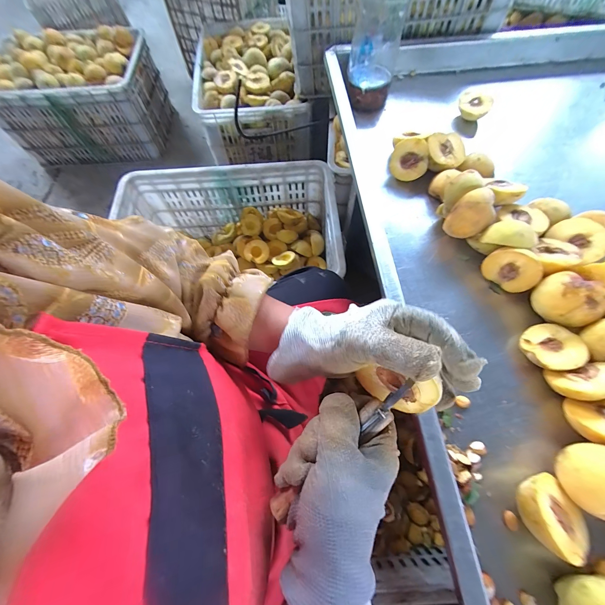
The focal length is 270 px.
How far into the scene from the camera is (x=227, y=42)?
3.255 feet

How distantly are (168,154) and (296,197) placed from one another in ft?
2.309

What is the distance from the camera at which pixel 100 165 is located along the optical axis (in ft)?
3.656

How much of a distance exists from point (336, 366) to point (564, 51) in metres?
0.923

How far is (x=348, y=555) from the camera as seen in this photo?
6.60 inches

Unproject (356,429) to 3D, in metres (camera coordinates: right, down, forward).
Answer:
(0.039, 0.091, 0.197)

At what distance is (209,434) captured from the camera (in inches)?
6.80

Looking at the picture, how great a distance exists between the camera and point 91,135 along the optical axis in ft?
3.292

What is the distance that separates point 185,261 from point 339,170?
553mm

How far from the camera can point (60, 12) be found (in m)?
1.235

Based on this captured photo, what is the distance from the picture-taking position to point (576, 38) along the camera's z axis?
59.7 cm

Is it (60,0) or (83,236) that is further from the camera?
(60,0)

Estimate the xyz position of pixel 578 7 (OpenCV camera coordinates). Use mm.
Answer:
(947, -1012, 939)

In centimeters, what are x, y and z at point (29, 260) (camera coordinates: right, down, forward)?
(-13.5, -2.1, 13.6)

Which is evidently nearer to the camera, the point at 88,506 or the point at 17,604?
the point at 17,604

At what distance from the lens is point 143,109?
3.266ft

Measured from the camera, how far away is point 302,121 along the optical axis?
84.5 cm

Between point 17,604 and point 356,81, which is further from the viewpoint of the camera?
point 356,81

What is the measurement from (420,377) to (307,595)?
5.90 inches

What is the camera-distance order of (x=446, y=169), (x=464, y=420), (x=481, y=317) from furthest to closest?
(x=446, y=169), (x=481, y=317), (x=464, y=420)

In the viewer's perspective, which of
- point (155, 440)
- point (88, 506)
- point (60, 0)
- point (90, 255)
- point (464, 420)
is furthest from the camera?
point (60, 0)

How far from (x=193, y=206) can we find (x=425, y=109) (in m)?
0.641

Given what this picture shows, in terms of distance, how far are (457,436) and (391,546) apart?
288mm
